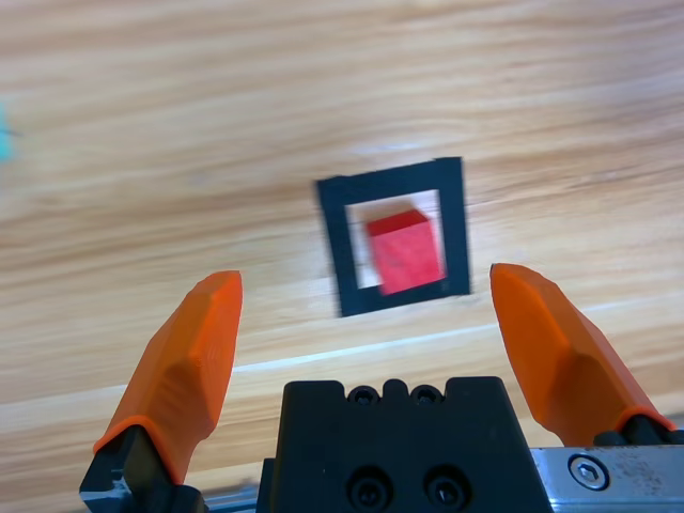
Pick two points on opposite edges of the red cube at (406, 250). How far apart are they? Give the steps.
Real size: about 3.9 cm
Edges: (373, 259), (435, 243)
Size in the image = sqrt((435 - 373)^2 + (259 - 243)^2) = 64 px
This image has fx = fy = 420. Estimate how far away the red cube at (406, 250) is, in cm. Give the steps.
Depth = focal length * real size / size in the image = 420 * 3.9 / 64 = 25.6 cm
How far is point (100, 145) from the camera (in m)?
0.28
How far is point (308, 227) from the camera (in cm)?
29.5
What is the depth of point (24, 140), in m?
0.27
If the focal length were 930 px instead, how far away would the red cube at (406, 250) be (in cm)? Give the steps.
Depth = focal length * real size / size in the image = 930 * 3.9 / 64 = 56.7 cm
